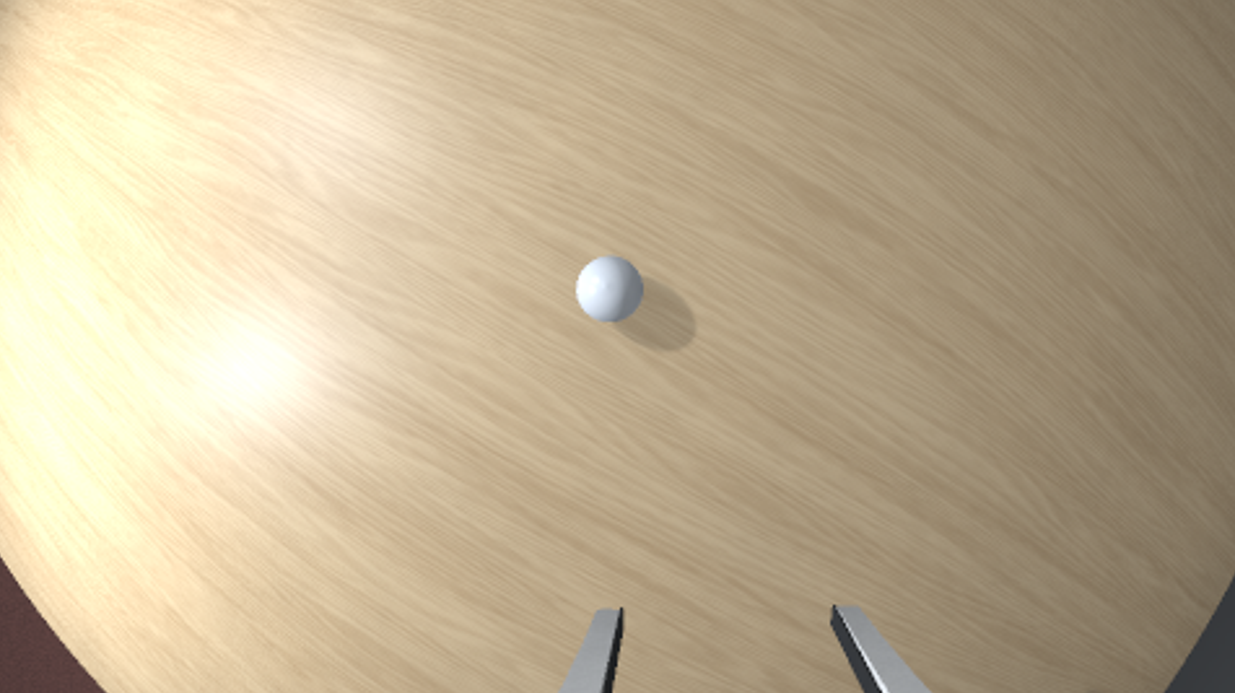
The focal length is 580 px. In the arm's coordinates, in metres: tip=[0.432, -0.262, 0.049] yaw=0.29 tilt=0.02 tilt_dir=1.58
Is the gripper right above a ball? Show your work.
Ball: at (611, 289)
Where the gripper would land: (702, 471)
Offset right in the image ≈ -0.035 m
Offset up in the image ≈ 0.073 m
Image right, in the arm's axes = (cos(yaw), sin(yaw)) = (cos(0.29), sin(0.29)) = (0.958, 0.286)
Image up, in the arm's axes = (-sin(yaw), cos(yaw)) = (-0.286, 0.958)
Move = offset right × image right + offset up × image up = -0.035 × (0.958, 0.286) + 0.073 × (-0.286, 0.958) = (-0.054, 0.060) m
Goal = tip + move = (0.432, -0.262) + (-0.054, 0.060) = (0.378, -0.202) m
Distance to move = √((-0.054)² + 0.060²) = 0.081 m
Lined up (within 0.02 m)? 0.081 ≥ 0.02, so no
